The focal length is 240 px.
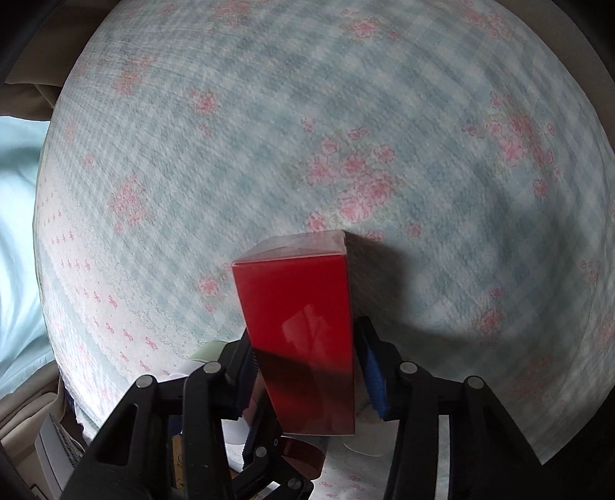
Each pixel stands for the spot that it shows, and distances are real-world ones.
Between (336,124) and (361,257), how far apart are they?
0.059 metres

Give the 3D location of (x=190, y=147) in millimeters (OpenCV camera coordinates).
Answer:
(-64, -62, 106)

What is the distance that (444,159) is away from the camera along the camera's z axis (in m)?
0.080

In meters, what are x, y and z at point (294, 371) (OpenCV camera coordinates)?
(-0.005, 0.042, 0.084)

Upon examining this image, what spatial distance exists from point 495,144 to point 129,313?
27.2cm

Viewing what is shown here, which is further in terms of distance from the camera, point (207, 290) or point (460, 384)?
point (207, 290)

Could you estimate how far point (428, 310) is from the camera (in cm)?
10.0

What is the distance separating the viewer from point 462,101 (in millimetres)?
70

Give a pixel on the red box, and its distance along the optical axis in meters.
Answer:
(300, 327), 0.077 meters

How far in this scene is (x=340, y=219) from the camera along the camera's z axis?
99 millimetres

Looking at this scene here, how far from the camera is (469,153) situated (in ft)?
0.251

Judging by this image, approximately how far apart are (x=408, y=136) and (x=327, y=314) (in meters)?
0.078

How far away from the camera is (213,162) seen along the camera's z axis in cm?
10.6

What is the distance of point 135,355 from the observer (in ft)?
0.580

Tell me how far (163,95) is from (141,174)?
5.5 centimetres

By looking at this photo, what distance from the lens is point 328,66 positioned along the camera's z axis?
0.081 meters

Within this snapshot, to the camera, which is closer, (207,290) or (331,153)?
(331,153)

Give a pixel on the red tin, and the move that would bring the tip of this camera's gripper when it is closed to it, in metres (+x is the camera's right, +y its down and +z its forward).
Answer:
(304, 458), offset (-0.004, 0.087, -0.018)

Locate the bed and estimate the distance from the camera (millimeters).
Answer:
(346, 115), 86 millimeters

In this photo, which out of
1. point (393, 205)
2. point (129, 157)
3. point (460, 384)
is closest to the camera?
point (460, 384)
